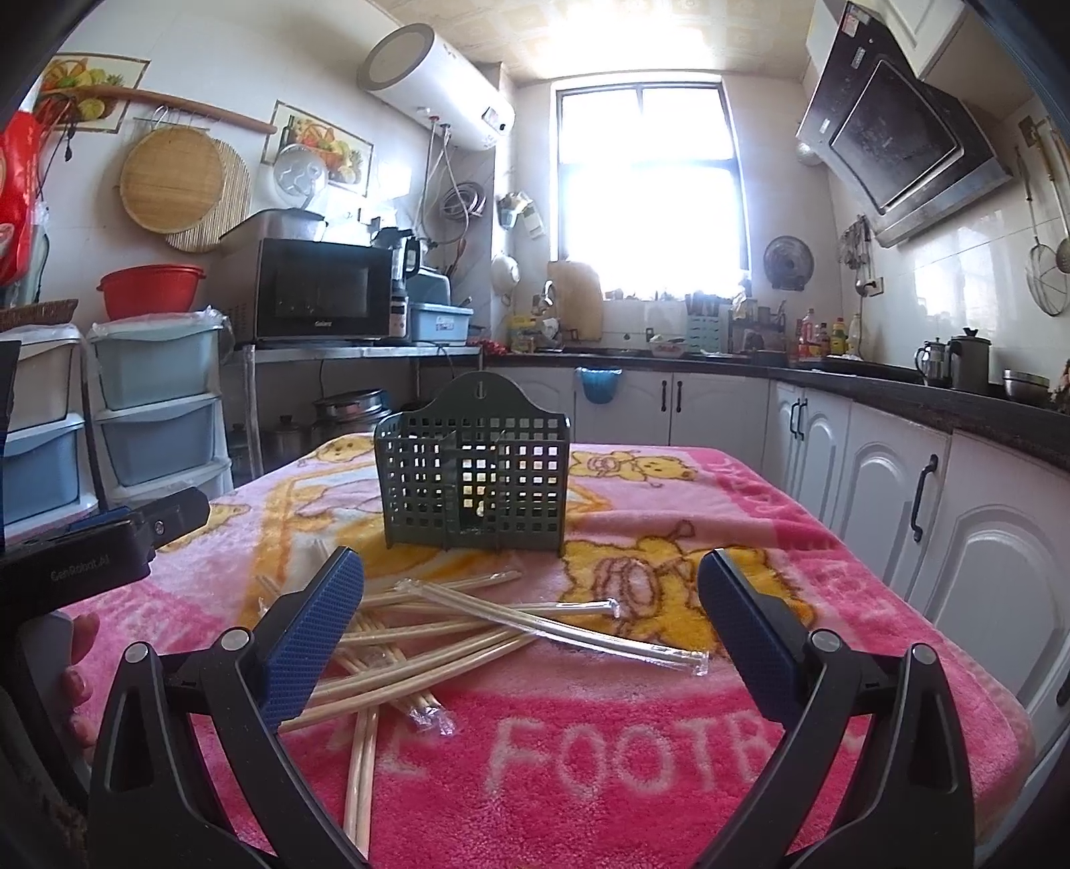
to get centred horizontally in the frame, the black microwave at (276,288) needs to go right.
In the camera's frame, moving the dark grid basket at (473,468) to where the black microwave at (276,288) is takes 0.574 m to the left, 0.398 m up and 0.454 m forward.
